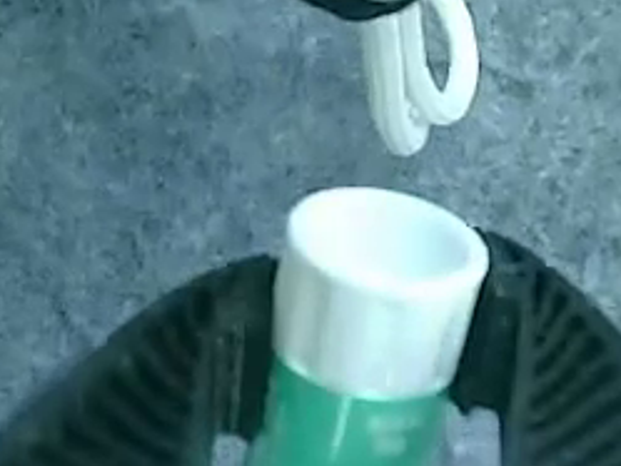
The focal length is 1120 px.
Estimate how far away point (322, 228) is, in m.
0.123
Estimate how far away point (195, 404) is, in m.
0.103
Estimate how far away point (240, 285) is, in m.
0.122
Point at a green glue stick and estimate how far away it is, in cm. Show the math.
Location: (377, 277)
Endpoints: (264, 419), (435, 457)
Apparent size = sqrt((435 - 264)**2 + (457 - 419)**2) = 175 px
True size ~ 1.9 cm
Depth = focal length * true size / apparent size = 1120 * 1.9 / 175 = 12.2 cm
